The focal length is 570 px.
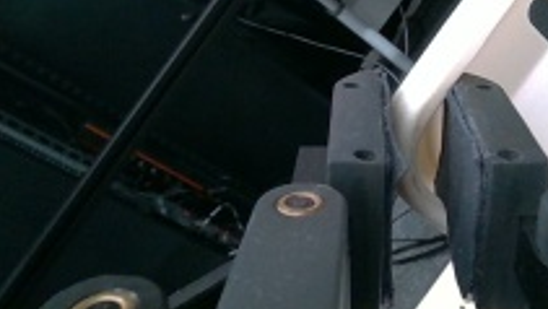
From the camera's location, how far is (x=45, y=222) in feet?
4.010

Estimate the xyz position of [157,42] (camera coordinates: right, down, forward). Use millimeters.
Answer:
(-281, -280, 1465)

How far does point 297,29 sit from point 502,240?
1.638 meters

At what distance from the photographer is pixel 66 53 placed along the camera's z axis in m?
1.542

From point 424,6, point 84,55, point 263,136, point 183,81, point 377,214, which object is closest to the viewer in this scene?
point 377,214

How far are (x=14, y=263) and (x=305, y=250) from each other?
4.118ft

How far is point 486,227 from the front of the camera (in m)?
0.077

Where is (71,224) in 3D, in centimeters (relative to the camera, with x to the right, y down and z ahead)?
(-29.7, 10.4, 92.8)

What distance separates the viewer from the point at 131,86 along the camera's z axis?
1.605 m

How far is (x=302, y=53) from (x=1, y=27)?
0.772 metres

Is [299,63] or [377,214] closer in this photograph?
[377,214]

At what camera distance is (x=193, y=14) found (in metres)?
1.373

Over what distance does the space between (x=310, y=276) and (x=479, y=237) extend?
0.029m

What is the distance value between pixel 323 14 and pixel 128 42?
0.549 metres

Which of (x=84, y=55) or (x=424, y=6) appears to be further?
(x=424, y=6)

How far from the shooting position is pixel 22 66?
1.572 m

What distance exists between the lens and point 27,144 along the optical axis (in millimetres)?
1572

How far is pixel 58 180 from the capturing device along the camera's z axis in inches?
48.27

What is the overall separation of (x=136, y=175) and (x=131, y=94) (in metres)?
0.251

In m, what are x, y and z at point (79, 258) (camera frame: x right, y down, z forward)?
(-0.400, 0.217, 1.303)

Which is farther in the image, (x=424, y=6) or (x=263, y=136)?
(x=424, y=6)

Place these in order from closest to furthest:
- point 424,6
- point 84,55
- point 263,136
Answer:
point 84,55 < point 263,136 < point 424,6

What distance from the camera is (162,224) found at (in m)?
1.372
